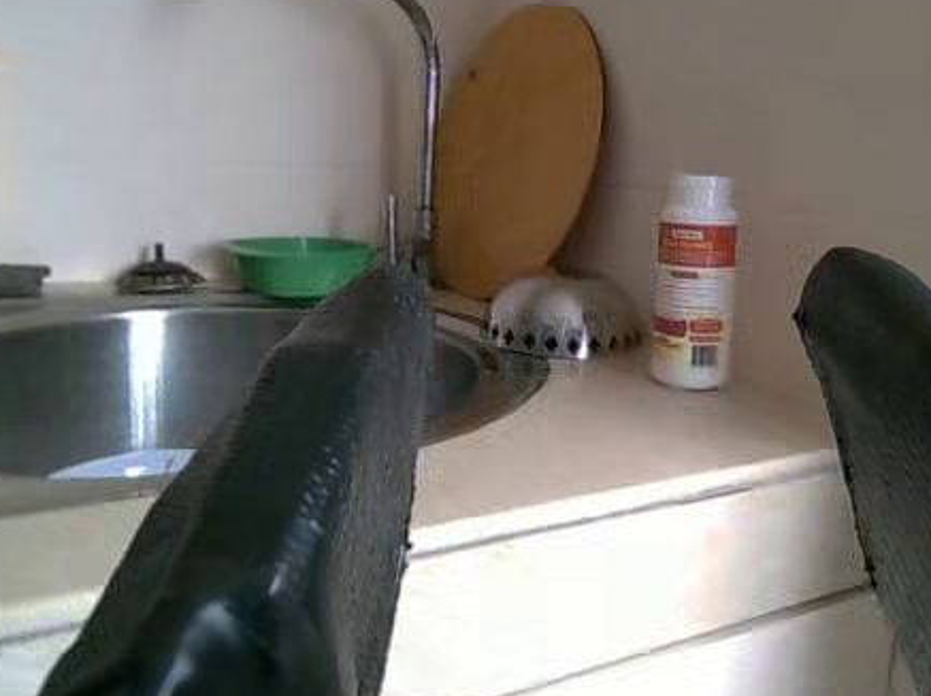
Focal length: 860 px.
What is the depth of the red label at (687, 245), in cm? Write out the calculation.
Physical size ≈ 4.7 cm
Opposite edges: (659, 245), (736, 245)
Size in the image = 736 - 659 = 77 px
Depth = focal length × physical size / size in the image = 860 × 4.7 / 77 = 52.5 cm
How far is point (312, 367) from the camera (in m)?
0.070
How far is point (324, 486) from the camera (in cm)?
6.0
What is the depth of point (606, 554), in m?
0.355
